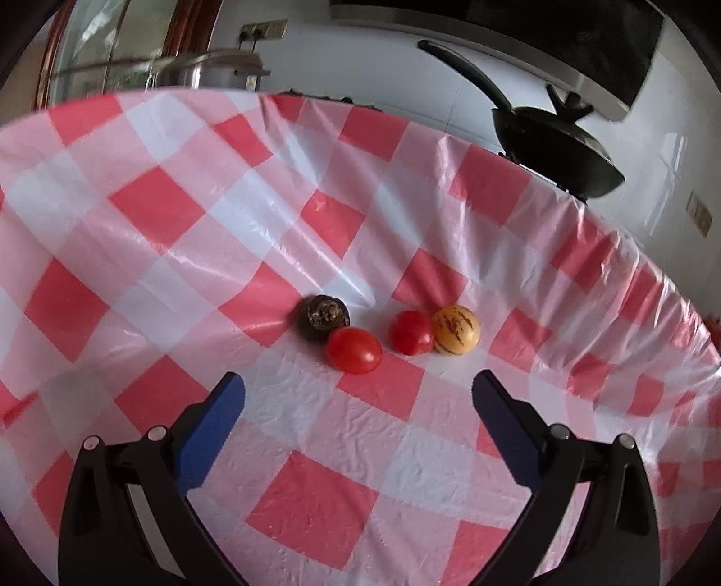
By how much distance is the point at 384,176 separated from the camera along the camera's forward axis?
9.01 inches

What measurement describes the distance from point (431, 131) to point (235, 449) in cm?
26.7

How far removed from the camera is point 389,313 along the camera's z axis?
0.256 m

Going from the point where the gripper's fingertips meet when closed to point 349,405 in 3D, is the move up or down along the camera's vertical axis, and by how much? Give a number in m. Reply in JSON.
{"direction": "down", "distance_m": 0.038}

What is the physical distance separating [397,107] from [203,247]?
78.2cm

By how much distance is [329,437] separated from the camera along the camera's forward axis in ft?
0.505

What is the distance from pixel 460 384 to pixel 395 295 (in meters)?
0.101

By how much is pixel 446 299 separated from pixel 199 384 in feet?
0.711

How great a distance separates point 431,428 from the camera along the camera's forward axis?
176 mm

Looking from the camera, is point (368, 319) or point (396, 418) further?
point (368, 319)

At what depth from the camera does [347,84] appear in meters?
0.695

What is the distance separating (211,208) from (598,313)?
344 millimetres

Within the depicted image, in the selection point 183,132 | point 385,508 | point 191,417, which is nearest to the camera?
point 191,417

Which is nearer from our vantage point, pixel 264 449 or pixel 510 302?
pixel 264 449

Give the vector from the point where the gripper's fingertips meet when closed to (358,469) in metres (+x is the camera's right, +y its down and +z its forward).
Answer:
(-0.001, 0.067, 0.011)

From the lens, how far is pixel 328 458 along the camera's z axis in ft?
0.467

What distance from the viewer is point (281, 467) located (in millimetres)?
130

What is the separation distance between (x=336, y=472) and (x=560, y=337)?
0.803 feet

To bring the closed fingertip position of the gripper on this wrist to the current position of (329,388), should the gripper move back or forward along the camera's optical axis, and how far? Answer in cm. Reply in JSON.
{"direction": "forward", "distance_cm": 5.3}

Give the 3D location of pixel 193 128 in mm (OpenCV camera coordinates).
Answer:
(-131, -133, 160)

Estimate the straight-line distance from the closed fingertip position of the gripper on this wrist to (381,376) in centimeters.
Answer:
7.9

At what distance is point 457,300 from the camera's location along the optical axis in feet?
0.815

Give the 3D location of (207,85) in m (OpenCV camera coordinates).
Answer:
(-0.422, -0.587, 0.516)

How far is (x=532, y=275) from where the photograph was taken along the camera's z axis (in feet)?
0.700

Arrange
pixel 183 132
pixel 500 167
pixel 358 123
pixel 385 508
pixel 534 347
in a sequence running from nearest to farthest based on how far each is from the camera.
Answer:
pixel 385 508 < pixel 183 132 < pixel 500 167 < pixel 358 123 < pixel 534 347

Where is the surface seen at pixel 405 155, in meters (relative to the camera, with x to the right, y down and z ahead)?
(0.039, -0.120, 0.213)

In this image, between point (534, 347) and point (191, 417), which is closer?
point (191, 417)
